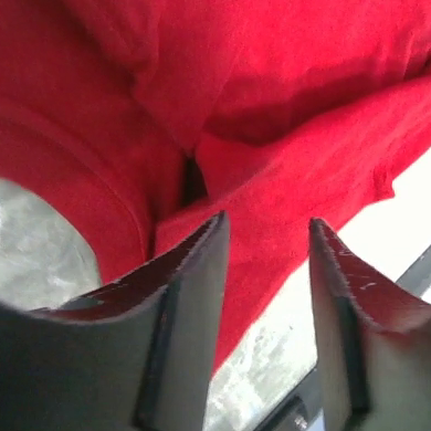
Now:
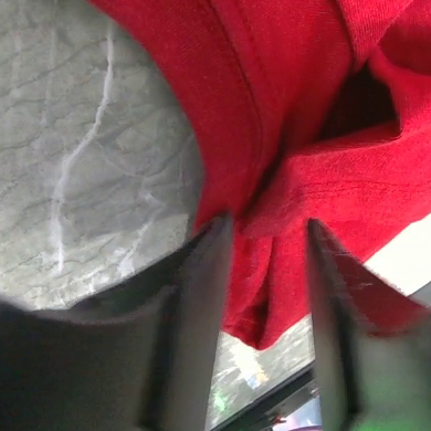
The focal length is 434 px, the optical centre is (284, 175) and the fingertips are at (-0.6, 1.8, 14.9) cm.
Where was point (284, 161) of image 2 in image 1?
[157, 232]
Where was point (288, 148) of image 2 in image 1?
[157, 221]
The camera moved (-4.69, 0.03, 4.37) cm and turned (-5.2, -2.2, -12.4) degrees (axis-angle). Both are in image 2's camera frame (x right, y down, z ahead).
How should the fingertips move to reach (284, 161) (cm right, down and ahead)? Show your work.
Match in image 1: (157, 232)
Lens distortion: small
Corrected for the turn = (157, 232) rotated by (5.2, 2.2, 12.4) degrees = (170, 166)
Shift in x = 170 - 284 = -114 px
Pixels from centre = 170 - 284 = -114 px
Depth = (focal length * move right - pixels from centre * move ahead) / shift = (434 * (-4.69) - (-114) * 4.37) / (-114) = (-2035.46 - (-498.18)) / (-114) = -1537.28 / (-114) = 13.5 cm
Right of the camera = (x - centre x) * depth / focal length = (284 - 284) * 13.5 / 434 = 0.0 cm
Down from the camera = (y - centre y) * depth / focal length = (161 - 175) * 13.5 / 434 = -0.4 cm
Offset = (right, down, depth) - fingertips = (0.0, -0.4, 13.5) - (-0.6, 1.8, 14.9) = (0.6, -2.2, -1.4) cm
Between the fingers? no
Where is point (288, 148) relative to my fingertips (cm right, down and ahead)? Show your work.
Match in image 1: (157, 221)
Lens distortion: small
Corrected for the turn = (157, 221) rotated by (5.2, 2.2, 12.4) degrees = (173, 155)
Shift in x = 173 - 288 = -115 px
Pixels from centre = 173 - 284 = -111 px
Depth = (focal length * move right - pixels from centre * move ahead) / shift = (434 * (-4.69) - (-111) * 4.37) / (-115) = (-2035.46 - (-485.07)) / (-115) = -1550.39 / (-115) = 13.5 cm
Right of the camera = (x - centre x) * depth / focal length = (288 - 284) * 13.5 / 434 = 0.1 cm
Down from the camera = (y - centre y) * depth / focal length = (148 - 175) * 13.5 / 434 = -0.8 cm
Offset = (right, down, depth) - fingertips = (0.1, -0.8, 13.5) - (-0.6, 1.8, 14.9) = (0.7, -2.6, -1.4) cm
Between the fingers? no
